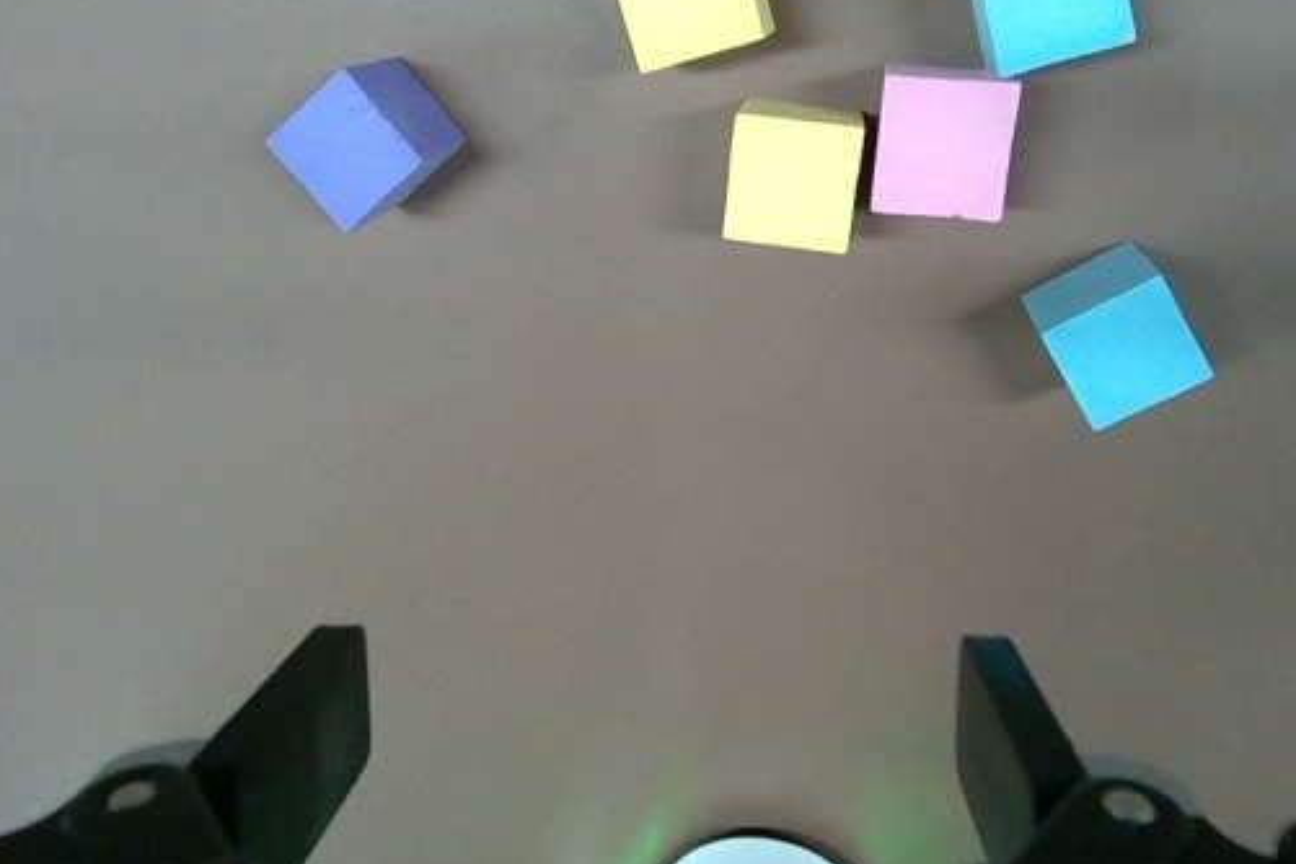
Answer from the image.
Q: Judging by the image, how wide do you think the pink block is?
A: about 0.06m
